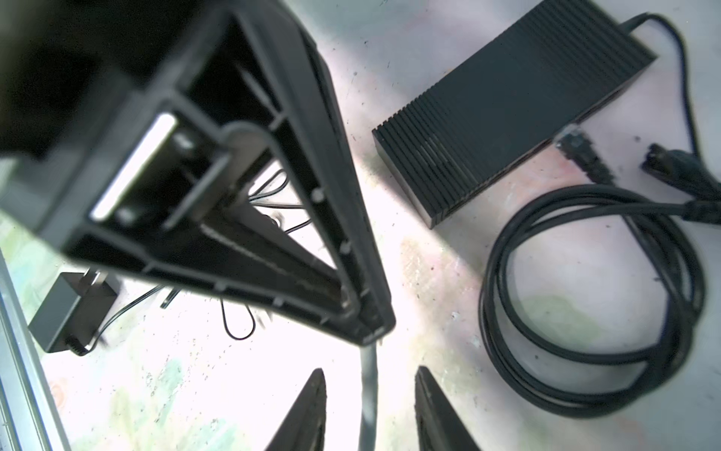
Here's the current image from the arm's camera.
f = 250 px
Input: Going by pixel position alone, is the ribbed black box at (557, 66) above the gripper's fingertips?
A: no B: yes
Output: B
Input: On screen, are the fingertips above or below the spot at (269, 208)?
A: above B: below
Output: B
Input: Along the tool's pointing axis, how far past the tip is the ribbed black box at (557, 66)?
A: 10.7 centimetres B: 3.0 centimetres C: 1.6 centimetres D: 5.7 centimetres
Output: A
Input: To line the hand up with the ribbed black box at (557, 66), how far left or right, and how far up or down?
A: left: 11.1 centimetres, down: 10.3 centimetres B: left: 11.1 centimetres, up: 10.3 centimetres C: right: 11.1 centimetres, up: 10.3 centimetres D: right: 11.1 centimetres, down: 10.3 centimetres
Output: C
